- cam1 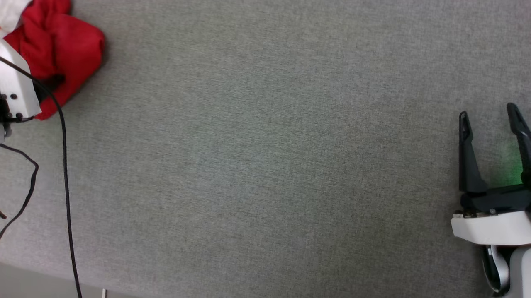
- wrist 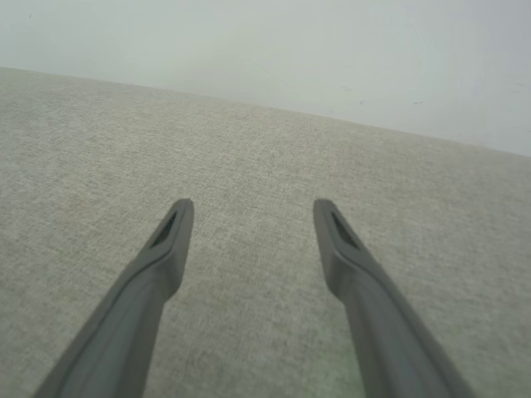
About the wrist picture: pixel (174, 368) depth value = 8.7 cm
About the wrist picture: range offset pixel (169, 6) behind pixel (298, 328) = 32.7 cm
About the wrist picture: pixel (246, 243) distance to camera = 12.8 cm
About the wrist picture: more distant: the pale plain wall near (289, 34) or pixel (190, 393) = the pale plain wall near (289, 34)
